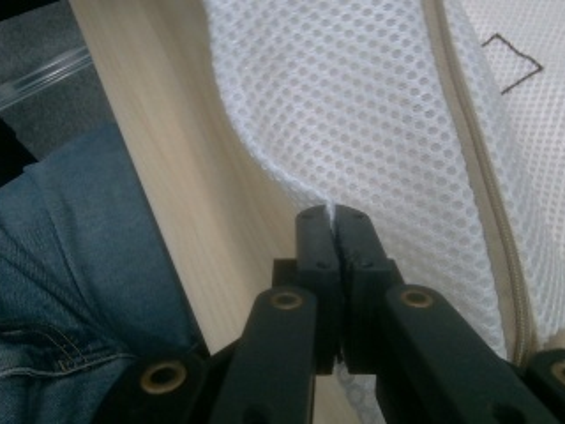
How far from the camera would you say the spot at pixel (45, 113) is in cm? 113 centimeters
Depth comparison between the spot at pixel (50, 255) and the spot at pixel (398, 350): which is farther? The spot at pixel (50, 255)
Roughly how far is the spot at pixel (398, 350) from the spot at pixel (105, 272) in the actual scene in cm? 24 centimeters
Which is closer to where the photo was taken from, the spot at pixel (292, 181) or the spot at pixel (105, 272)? The spot at pixel (292, 181)
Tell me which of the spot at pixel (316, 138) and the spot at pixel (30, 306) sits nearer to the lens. The spot at pixel (316, 138)
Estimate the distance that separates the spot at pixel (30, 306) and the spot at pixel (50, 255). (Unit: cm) 4 centimeters
